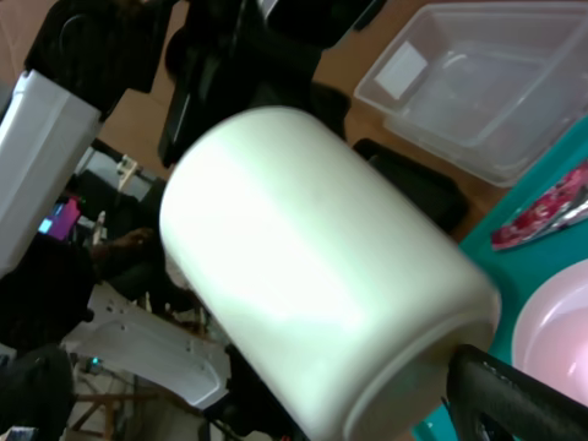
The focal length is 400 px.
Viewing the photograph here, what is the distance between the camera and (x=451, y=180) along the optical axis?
21.79 inches

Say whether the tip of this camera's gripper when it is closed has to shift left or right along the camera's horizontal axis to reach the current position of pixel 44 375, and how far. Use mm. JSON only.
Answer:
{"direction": "left", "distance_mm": 44}

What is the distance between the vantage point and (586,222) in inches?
17.02

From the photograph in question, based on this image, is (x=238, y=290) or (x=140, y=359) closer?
(x=238, y=290)

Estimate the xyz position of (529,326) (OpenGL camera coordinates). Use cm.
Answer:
(22.9, -10.4, -40.8)

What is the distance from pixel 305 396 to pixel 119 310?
1.143 ft

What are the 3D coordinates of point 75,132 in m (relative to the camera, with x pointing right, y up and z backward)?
(-0.148, 0.059, -0.256)

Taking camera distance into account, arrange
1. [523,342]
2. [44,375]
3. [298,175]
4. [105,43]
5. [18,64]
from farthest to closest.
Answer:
[18,64] → [523,342] → [105,43] → [298,175] → [44,375]

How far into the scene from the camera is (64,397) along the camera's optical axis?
87 millimetres

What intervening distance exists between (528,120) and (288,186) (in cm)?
45.9

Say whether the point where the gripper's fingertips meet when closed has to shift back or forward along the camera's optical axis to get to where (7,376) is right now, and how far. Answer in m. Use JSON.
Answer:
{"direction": "back", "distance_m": 0.026}

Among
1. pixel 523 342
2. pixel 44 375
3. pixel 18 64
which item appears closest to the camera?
pixel 44 375

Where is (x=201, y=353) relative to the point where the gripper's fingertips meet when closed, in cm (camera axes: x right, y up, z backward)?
(-9.7, -11.7, -35.1)

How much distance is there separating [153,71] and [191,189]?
0.530 ft

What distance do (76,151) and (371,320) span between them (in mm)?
256

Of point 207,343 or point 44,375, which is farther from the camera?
point 207,343

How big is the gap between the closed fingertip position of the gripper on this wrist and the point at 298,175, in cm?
4.7

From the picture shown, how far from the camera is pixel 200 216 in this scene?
11.3 cm

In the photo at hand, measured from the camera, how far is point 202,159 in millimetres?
116

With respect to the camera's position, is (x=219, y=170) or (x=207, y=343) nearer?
(x=219, y=170)

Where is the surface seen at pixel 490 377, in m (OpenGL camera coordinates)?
(0.039, -0.031, -0.082)

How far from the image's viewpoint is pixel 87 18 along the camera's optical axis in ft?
0.71

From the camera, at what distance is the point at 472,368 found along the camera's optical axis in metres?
0.09

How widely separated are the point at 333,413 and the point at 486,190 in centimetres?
52.0

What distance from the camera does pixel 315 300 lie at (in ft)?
0.30

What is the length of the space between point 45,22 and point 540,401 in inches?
10.93

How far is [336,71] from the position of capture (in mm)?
840
